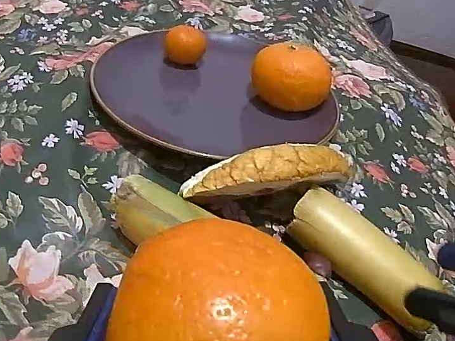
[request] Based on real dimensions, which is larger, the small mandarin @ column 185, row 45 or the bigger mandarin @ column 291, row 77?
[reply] The bigger mandarin
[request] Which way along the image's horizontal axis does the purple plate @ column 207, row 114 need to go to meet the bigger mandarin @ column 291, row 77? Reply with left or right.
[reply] Right
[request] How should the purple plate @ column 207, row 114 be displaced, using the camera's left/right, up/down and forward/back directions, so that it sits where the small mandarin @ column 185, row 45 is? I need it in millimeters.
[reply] Left 19mm, up 67mm, forward 30mm
